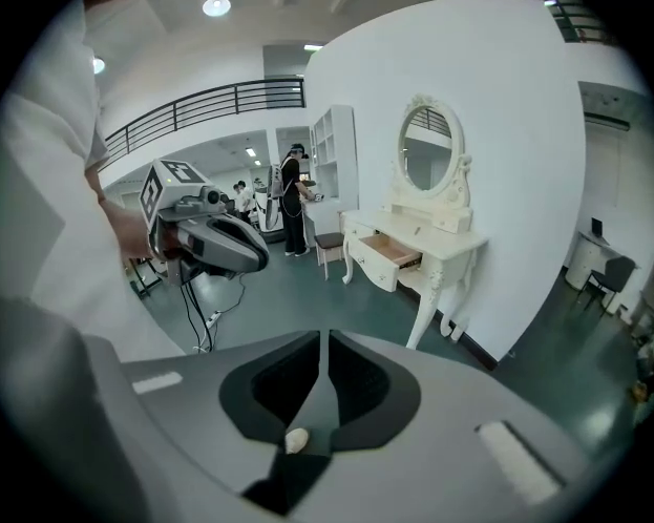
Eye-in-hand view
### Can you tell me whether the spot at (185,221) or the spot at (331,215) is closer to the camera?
The spot at (185,221)

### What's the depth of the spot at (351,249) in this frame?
Roughly 91 centimetres

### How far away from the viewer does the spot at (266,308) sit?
Roughly 148 centimetres

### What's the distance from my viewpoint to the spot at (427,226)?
Roughly 85 centimetres

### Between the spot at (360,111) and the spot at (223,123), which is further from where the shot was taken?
The spot at (223,123)

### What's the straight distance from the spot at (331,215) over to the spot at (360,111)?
Roughly 127 centimetres

